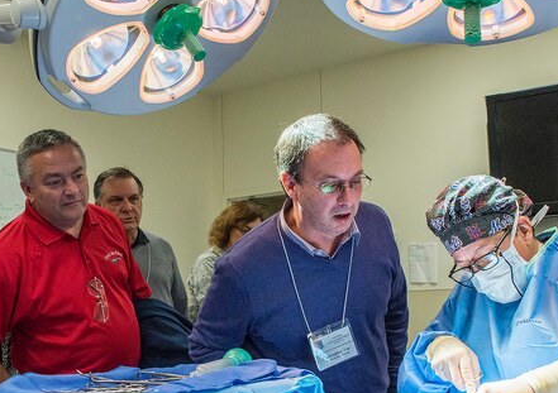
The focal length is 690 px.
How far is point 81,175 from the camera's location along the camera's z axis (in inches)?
74.7

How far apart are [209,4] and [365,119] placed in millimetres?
3974

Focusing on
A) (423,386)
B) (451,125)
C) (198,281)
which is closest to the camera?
(423,386)

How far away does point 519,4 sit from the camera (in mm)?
1086

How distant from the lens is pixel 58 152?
1.84 metres

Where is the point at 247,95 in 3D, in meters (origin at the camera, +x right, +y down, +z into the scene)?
(-0.25, -0.80, 5.50)

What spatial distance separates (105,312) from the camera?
5.79 ft

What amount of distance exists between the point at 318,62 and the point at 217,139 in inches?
44.4

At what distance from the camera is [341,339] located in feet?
5.62

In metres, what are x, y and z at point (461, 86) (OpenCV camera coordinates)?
(1.16, -0.70, 4.58)

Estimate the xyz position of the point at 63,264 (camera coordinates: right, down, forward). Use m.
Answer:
(-0.57, 0.18, 1.77)

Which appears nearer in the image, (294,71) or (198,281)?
(198,281)

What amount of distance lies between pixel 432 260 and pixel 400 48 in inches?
56.3

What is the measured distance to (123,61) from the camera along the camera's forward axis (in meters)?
1.05

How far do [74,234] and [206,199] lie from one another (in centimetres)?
367

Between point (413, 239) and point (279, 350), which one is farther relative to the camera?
point (413, 239)

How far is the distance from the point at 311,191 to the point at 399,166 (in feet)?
10.3

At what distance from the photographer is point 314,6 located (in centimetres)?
407

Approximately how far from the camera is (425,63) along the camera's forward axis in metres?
4.72

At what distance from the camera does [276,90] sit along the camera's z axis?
536cm

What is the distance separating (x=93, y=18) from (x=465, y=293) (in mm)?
1240

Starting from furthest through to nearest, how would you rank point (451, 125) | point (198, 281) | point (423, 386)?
point (451, 125), point (198, 281), point (423, 386)

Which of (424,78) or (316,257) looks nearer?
(316,257)
